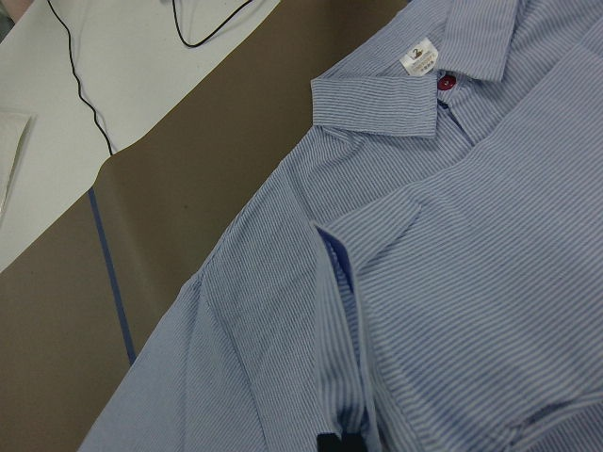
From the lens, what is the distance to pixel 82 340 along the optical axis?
0.470m

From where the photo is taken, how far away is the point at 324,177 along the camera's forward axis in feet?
1.177

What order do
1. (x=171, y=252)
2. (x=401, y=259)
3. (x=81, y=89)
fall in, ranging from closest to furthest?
(x=401, y=259)
(x=171, y=252)
(x=81, y=89)

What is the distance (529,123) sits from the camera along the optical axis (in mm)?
282

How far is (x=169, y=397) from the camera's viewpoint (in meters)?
0.390

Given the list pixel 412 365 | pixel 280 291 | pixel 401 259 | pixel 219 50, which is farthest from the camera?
pixel 219 50

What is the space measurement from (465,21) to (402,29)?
52 millimetres

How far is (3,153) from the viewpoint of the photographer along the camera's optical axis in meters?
0.871

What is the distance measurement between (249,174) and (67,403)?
316 millimetres

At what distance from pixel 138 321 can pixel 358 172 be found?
265 mm

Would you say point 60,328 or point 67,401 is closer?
point 67,401

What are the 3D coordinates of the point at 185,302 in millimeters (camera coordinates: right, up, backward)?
(-109, -72, -403)

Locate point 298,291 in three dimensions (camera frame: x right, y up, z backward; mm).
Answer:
(-4, -53, -348)

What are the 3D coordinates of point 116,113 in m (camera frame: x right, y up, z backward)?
(-0.304, 0.182, -0.711)

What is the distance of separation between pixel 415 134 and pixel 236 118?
0.609 feet

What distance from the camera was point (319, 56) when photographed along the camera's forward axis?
389 mm

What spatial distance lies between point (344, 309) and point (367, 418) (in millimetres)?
49

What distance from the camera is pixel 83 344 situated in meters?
0.468

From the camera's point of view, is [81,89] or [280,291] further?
[81,89]

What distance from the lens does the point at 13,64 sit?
3.088ft

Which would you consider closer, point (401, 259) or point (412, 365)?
point (412, 365)

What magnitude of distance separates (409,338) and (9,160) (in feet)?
2.958

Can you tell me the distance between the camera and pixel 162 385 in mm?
396
